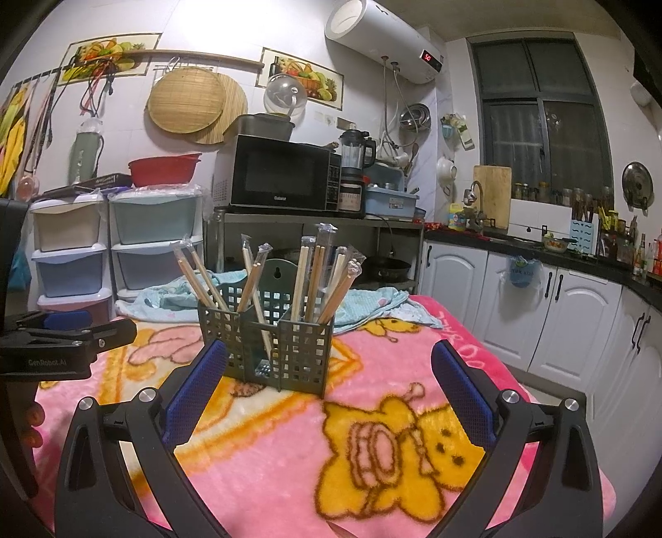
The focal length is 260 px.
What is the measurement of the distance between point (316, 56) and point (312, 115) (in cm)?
46.2

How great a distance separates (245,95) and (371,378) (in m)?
1.325

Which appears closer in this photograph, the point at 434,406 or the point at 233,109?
the point at 434,406

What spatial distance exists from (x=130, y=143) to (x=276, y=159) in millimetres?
712

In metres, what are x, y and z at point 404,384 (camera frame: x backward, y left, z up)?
(-0.324, -0.108, -0.160)

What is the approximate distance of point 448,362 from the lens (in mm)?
94

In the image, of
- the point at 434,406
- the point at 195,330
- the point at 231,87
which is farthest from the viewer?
the point at 231,87

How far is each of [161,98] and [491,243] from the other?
177.8 centimetres

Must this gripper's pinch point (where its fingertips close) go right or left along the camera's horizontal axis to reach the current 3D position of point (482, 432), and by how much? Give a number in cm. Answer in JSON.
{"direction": "right", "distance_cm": 5.0}

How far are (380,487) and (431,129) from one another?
6.706 feet

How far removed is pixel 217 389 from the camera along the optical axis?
0.291 meters

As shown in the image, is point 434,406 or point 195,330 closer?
point 434,406

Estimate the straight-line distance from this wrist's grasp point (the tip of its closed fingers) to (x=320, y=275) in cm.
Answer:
17.2

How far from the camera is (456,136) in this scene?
1668mm

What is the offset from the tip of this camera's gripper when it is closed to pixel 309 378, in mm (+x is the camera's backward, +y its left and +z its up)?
(-175, 26, -99)

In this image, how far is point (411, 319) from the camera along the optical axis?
1.846 feet

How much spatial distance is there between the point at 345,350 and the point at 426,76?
202.6 cm

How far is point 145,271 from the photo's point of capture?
0.710 metres

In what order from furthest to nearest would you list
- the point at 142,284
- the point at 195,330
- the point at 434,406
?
1. the point at 142,284
2. the point at 195,330
3. the point at 434,406

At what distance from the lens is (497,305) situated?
1141mm

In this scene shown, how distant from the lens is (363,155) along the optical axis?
3.730ft

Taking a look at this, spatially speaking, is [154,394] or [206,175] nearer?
[154,394]

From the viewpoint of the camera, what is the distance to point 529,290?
98.7cm

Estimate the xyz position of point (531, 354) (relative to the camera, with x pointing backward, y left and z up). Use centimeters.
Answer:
(-97.6, -107.8, -43.8)

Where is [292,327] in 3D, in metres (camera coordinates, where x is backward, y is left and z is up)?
(-0.289, 0.042, -0.065)

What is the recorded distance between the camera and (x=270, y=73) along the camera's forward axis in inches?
41.67

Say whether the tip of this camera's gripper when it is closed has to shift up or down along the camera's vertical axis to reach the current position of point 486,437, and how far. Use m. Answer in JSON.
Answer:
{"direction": "down", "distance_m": 0.017}
